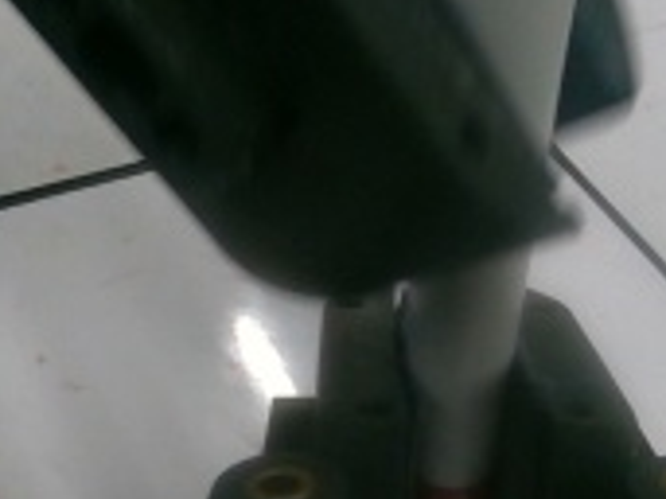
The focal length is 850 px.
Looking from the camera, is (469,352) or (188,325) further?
(188,325)

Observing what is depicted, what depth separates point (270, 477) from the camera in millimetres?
71

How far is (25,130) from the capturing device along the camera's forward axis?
189 millimetres

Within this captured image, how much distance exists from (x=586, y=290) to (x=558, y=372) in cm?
11.5

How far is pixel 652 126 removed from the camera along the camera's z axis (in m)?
0.24

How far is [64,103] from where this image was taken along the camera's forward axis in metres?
0.20

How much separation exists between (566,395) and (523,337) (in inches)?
0.46

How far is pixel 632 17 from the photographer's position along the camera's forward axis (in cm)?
28.3

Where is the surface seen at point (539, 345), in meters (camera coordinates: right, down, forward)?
(0.022, 0.010, 0.088)

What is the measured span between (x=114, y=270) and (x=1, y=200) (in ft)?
0.10

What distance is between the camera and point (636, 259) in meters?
0.20

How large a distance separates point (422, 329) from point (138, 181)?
0.367 ft

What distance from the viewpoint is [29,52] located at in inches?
8.13

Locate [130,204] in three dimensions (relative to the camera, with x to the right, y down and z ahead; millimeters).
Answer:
(-41, -9, 177)

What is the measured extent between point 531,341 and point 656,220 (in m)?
0.14

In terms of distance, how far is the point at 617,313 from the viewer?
18.8 cm

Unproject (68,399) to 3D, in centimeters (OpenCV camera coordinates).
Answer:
(-4.5, 2.6, 14.5)

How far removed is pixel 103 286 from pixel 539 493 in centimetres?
10.8

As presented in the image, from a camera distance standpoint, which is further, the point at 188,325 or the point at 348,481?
the point at 188,325

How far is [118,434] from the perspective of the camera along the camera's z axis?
143 mm
